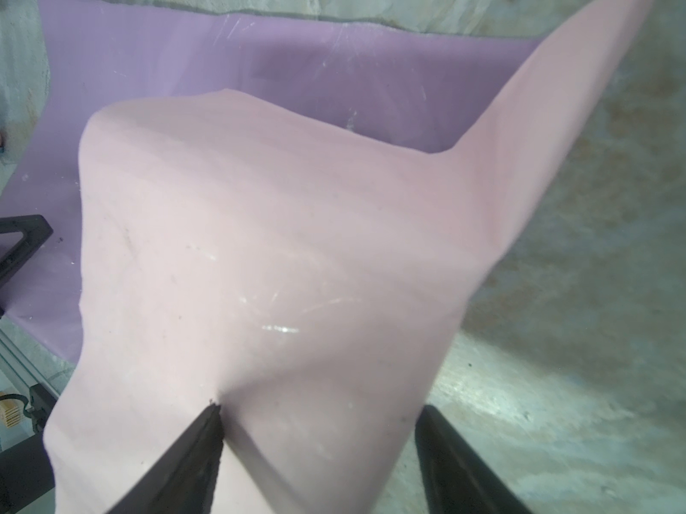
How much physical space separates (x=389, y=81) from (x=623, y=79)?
7.6 cm

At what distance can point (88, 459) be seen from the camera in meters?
0.128

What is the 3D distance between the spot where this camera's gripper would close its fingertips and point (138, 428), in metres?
0.080

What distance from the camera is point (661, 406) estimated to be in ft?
0.349

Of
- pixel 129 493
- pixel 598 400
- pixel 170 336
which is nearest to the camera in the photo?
pixel 129 493

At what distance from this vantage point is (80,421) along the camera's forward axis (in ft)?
0.424

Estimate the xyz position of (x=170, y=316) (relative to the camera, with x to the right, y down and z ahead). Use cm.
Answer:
(-5.6, 1.8, 9.0)

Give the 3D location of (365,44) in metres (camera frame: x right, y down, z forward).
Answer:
(0.009, -0.087, 0.127)

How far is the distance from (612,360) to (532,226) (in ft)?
0.170

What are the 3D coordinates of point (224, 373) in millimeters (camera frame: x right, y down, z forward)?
(-37, 34, 87)

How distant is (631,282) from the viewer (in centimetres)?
10.5

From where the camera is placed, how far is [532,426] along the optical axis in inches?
4.85

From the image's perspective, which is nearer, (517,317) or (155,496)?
(155,496)

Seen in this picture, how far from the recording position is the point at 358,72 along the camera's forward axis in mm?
129

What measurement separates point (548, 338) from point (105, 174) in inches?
6.54

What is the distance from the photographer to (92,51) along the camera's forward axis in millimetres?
210

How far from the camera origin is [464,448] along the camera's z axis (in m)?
0.072

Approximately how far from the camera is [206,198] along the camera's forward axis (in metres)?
0.075

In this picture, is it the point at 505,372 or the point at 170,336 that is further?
the point at 505,372

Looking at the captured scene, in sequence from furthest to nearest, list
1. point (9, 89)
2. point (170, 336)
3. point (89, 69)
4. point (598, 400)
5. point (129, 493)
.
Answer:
1. point (9, 89)
2. point (89, 69)
3. point (598, 400)
4. point (170, 336)
5. point (129, 493)

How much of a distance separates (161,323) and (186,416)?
0.032 metres

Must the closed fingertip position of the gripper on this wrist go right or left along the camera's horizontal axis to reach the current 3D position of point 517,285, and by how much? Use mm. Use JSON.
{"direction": "right", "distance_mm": 74}

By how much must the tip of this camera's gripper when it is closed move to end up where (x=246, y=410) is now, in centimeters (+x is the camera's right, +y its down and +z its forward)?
(-2.4, -0.7, -0.9)

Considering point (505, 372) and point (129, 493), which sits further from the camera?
point (505, 372)

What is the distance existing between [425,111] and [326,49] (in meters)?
0.055

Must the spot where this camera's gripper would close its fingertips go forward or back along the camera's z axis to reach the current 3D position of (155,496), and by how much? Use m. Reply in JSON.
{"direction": "back", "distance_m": 0.035}

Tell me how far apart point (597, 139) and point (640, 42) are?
2.7 cm
